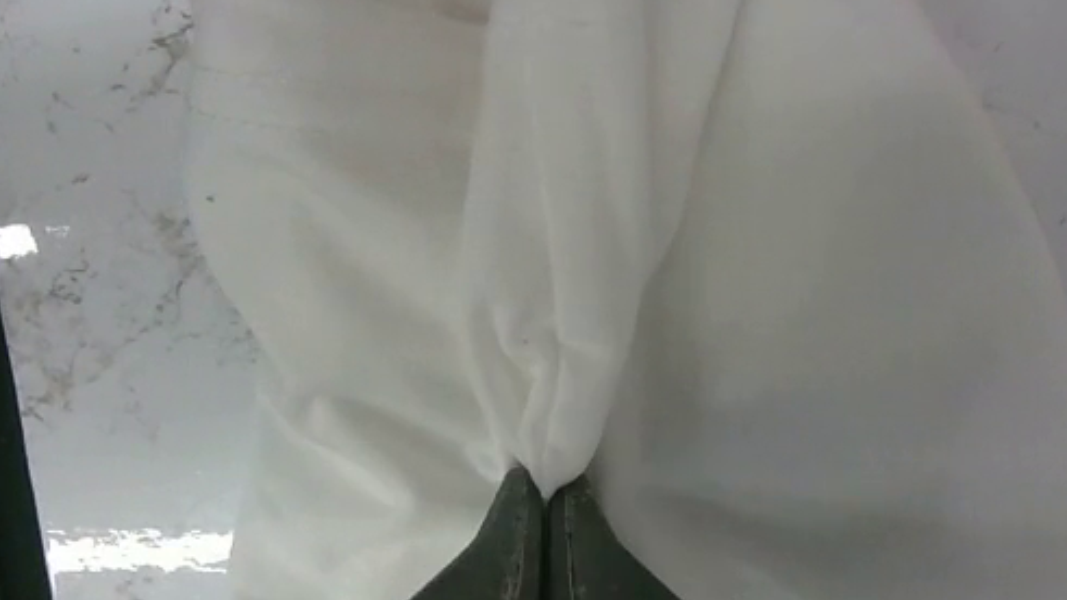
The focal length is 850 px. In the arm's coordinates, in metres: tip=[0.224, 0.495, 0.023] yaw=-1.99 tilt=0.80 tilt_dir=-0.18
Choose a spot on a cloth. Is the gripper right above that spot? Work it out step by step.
Cloth: at (616, 168)
Spot straight below the gripper: (559, 485)
Error right in the image ≈ 0.012 m
Error up in the image ≈ 0.056 m
Image right, in the arm's axes = (cos(yaw), sin(yaw)) = (cos(-1.99), sin(-1.99)) = (-0.407, -0.913)
Image up, in the arm's axes = (-sin(yaw), cos(yaw)) = (0.913, -0.407)
Move = error right × image right + error up × image up = 0.012 × (-0.407, -0.913) + 0.056 × (0.913, -0.407) = (0.046, -0.034) m
Goal = tip + move = (0.224, 0.495) + (0.046, -0.034) = (0.270, 0.461) m
Length of the move = √(0.046² + (-0.034)²) = 0.057 m
Lined up (within 0.02 m)? 0.057 ≥ 0.02, so no
